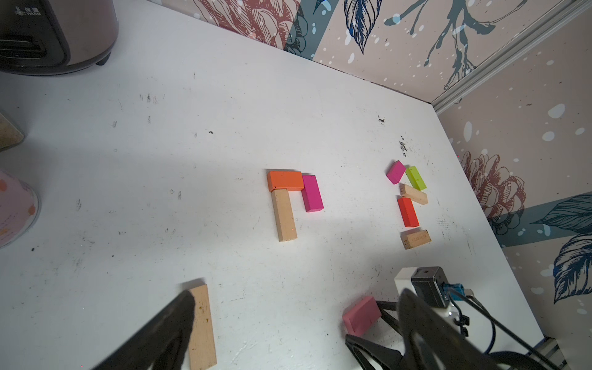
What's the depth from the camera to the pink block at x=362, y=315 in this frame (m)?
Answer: 0.311 m
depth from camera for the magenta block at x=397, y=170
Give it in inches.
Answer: 19.7 in
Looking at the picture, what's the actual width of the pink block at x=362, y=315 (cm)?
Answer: 3.5 cm
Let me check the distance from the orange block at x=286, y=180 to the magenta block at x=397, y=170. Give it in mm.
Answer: 304 mm
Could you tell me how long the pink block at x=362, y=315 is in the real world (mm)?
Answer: 62 mm
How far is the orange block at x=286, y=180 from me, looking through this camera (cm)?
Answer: 34.6 cm
